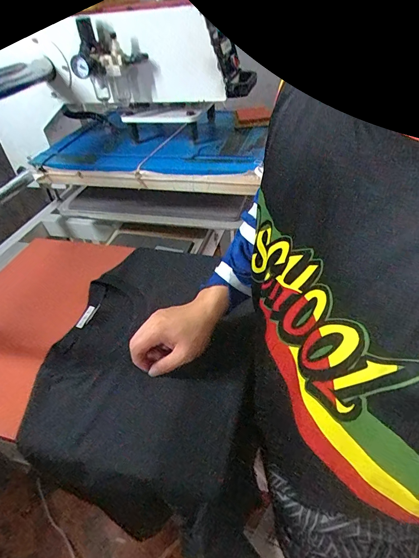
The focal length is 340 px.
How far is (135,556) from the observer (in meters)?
1.111

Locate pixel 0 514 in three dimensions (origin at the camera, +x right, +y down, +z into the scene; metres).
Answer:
(-0.684, 0.770, 1.122)

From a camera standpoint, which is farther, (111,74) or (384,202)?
(111,74)

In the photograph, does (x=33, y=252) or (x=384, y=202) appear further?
(x=33, y=252)

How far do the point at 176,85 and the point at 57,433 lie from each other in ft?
2.251

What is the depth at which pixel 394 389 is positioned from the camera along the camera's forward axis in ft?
0.595

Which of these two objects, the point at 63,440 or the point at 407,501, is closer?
the point at 407,501

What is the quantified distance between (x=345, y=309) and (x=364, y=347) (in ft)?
0.083

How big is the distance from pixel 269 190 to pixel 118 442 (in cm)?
35.6

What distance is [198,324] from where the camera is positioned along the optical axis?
464 millimetres

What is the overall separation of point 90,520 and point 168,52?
138.6cm

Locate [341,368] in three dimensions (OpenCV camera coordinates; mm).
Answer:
(83, 56, 216)

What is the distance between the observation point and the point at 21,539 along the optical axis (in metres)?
1.119

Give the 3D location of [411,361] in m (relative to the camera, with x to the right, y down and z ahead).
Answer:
(0.100, 0.041, 0.169)

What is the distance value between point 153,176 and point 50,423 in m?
0.520

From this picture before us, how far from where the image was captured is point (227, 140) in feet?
2.638

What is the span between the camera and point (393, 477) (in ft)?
0.726

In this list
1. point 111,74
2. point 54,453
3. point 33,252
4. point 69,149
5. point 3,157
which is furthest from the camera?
point 3,157

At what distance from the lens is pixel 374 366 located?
0.613 ft

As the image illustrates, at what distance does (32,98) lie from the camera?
0.990 meters

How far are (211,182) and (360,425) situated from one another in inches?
23.11

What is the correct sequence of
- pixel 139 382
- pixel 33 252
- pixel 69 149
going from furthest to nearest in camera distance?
1. pixel 69 149
2. pixel 33 252
3. pixel 139 382

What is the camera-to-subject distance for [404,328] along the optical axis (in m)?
0.168
